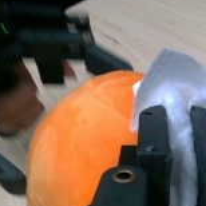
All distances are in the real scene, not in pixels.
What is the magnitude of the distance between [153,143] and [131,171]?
0.43 inches

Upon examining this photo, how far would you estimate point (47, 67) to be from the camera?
22.1 cm

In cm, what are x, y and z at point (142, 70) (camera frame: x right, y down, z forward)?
(4.9, -4.0, 35.6)

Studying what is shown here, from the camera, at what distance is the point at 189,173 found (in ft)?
0.267

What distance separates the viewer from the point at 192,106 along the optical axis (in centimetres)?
10.5

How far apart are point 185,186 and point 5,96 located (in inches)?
7.22

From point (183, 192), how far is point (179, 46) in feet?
1.032

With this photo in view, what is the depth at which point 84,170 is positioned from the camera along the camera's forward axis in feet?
0.333

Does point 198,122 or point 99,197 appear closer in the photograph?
point 99,197

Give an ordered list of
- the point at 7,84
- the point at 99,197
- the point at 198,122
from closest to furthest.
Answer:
the point at 99,197, the point at 198,122, the point at 7,84

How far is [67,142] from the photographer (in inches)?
4.26

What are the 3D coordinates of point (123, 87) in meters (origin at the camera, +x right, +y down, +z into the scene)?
(0.009, -0.007, 0.127)

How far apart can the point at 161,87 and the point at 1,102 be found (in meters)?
0.154

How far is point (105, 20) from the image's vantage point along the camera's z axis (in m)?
0.492

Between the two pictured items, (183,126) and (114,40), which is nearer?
(183,126)

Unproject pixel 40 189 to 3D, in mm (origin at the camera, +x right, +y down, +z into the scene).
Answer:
(-23, 32, 112)

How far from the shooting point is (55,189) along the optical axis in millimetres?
105

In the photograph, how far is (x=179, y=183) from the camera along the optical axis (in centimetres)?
8.1

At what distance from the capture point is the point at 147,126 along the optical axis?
84 millimetres

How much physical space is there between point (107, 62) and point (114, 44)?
0.235 meters

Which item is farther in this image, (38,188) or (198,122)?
(38,188)

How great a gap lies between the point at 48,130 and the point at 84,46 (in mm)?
104

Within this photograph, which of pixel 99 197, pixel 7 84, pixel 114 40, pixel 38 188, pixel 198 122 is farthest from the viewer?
pixel 114 40
